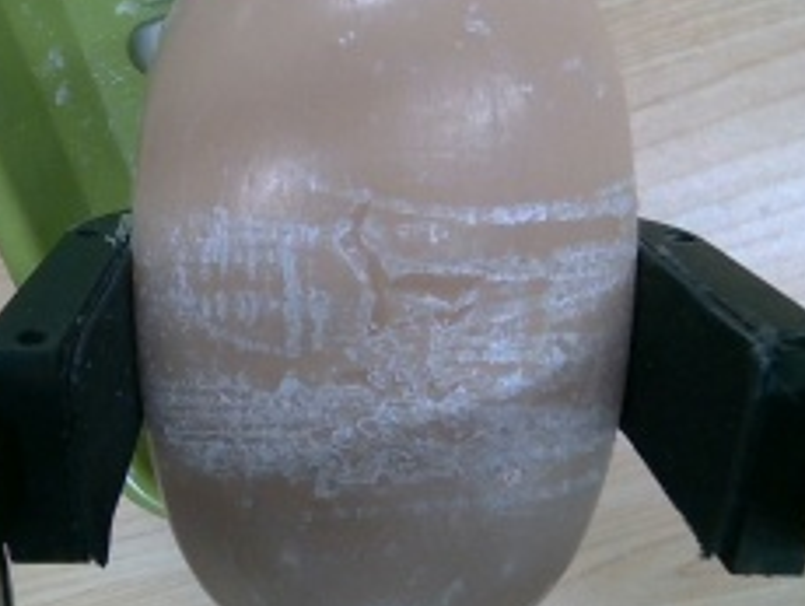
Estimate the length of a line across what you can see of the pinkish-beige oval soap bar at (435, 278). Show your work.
Real size: about 5.1 cm
Edge pixels: (138, 278), (631, 278)
Size in pixels = 631 - 138 = 493 px
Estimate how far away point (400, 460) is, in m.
0.075
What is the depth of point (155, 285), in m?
0.077
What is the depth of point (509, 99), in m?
0.068
